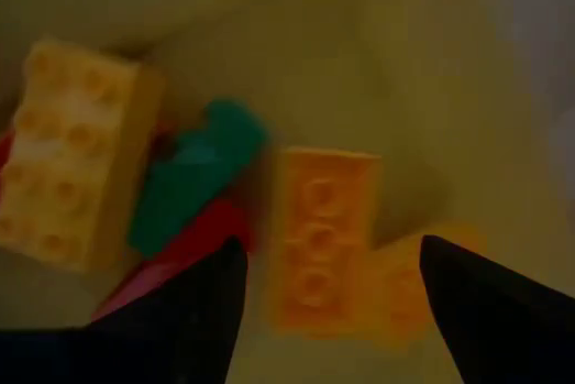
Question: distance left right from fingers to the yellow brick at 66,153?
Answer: left: 0.079 metres

